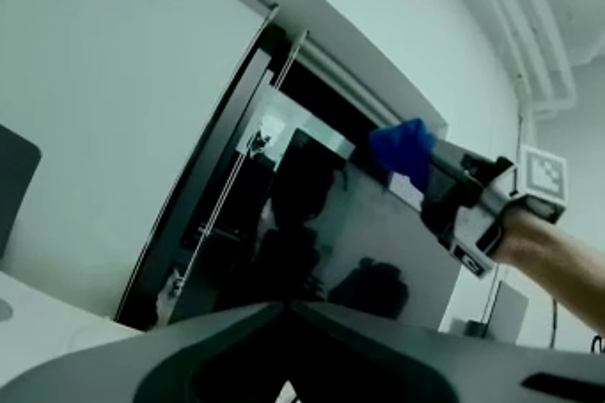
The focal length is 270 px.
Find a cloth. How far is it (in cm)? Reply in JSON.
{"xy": [400, 148], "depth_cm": 35.5}
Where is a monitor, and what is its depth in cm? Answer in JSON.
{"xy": [334, 237], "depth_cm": 44.9}
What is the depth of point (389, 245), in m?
0.509
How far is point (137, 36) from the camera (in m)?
0.628
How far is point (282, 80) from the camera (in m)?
0.948
